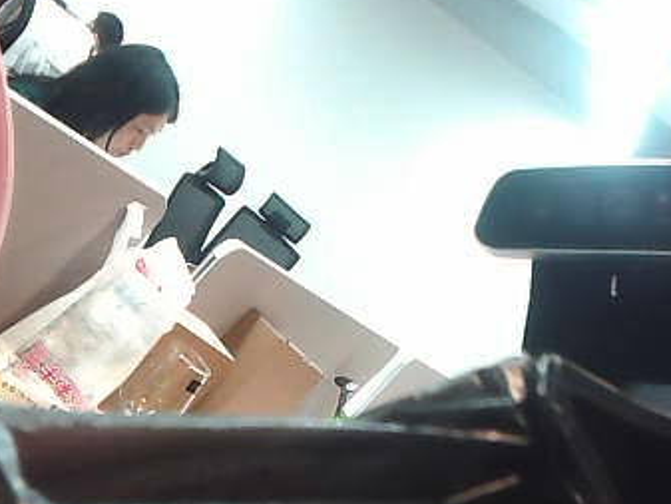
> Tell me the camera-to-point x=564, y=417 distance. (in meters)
0.14m.
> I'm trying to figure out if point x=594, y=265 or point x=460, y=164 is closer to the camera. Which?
Point x=594, y=265.
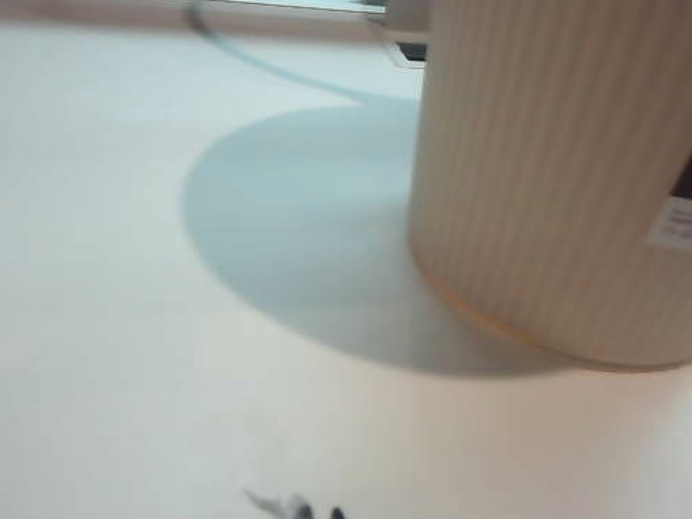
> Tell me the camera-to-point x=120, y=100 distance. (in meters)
0.47m.
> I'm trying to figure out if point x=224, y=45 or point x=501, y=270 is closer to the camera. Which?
Point x=501, y=270.
